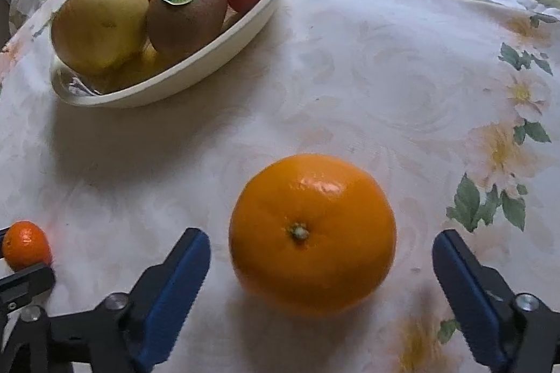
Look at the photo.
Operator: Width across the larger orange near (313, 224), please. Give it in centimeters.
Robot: 5.3 centimetres
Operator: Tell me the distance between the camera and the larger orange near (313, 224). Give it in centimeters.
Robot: 9.3 centimetres
